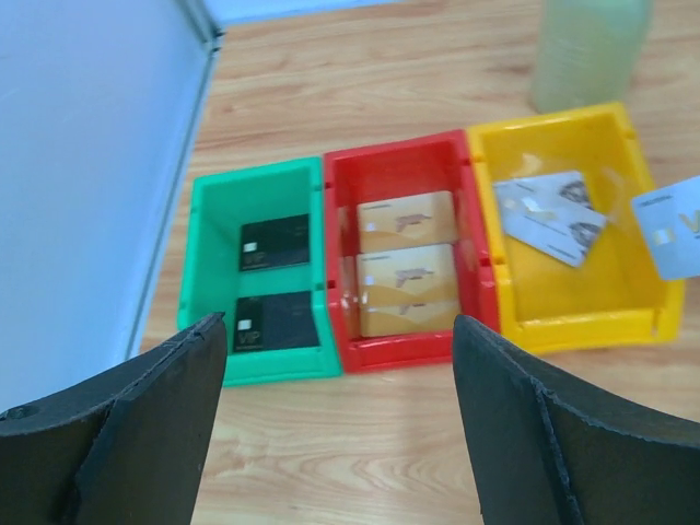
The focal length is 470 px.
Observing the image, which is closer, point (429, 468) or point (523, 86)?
point (429, 468)

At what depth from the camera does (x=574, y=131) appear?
0.377 meters

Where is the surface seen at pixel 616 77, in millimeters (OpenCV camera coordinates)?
(221, -154, 395)

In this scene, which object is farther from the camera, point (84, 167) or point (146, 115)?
point (146, 115)

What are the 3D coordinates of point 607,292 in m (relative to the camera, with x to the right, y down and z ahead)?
(0.205, 0.024, 0.377)

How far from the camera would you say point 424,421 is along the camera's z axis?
370 mm

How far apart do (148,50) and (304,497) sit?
0.511m

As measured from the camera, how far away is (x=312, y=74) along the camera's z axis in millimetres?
558

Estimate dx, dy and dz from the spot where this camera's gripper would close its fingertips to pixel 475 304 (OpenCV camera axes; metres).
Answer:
(0.099, 0.013, 0.211)

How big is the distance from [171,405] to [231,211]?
36.8 centimetres

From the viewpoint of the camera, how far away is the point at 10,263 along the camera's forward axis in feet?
1.242

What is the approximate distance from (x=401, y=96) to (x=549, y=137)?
18.4 centimetres

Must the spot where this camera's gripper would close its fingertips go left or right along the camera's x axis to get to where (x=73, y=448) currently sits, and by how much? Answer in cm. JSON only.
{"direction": "left", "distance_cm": 3.4}

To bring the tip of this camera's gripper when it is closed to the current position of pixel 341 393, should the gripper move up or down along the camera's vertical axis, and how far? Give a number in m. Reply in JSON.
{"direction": "down", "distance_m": 0.090}

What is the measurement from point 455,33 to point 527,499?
0.548 meters

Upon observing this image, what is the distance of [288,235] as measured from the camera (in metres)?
0.459

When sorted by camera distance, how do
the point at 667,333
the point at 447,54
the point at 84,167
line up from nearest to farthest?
the point at 667,333, the point at 84,167, the point at 447,54

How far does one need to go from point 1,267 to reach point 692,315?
1.776 feet

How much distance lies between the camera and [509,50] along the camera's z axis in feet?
1.664

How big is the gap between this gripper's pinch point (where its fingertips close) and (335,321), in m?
0.200

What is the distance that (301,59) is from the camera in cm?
57.3

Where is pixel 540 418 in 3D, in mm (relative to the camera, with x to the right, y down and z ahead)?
(34, 28, 84)

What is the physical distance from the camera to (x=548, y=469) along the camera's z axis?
0.262 ft

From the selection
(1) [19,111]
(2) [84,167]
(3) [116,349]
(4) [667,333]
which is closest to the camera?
(4) [667,333]

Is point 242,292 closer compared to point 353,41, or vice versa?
point 242,292

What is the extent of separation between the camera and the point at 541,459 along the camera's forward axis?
83mm

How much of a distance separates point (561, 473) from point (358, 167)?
34.9cm
